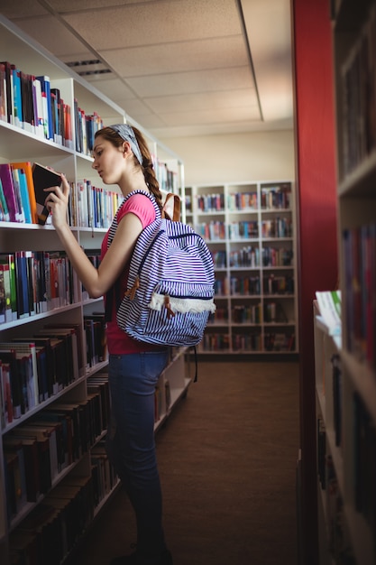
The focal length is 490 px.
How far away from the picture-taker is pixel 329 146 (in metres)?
1.82

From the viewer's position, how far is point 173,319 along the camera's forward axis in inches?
60.9

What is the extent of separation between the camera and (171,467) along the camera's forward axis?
110 inches

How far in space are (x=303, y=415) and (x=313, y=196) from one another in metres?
0.87

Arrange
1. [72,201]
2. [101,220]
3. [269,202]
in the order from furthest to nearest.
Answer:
[269,202] → [101,220] → [72,201]

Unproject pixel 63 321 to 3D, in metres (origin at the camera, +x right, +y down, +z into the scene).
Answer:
(-0.57, 0.18, 2.21)

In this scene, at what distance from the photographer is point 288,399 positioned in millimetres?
3994

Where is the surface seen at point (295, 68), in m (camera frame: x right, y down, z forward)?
(0.41, -0.81, 1.84)

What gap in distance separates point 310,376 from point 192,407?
2070mm

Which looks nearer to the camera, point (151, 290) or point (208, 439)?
point (151, 290)

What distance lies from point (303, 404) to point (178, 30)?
2.23 m

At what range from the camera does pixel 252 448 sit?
303 centimetres

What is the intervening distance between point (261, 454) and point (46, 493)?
1.50m

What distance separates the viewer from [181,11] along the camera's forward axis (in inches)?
103

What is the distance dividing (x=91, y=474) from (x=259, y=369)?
10.3ft

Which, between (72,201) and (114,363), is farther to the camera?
(72,201)

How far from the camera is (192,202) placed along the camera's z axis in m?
5.79

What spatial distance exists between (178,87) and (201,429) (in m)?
2.67

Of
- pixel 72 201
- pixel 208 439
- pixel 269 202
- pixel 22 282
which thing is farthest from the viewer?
pixel 269 202

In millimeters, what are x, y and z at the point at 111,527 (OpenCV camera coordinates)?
(-346, 1105, 2193)

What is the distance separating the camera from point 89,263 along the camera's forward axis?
1533 millimetres

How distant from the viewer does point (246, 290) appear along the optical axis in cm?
566

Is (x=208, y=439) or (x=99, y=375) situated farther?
(x=208, y=439)
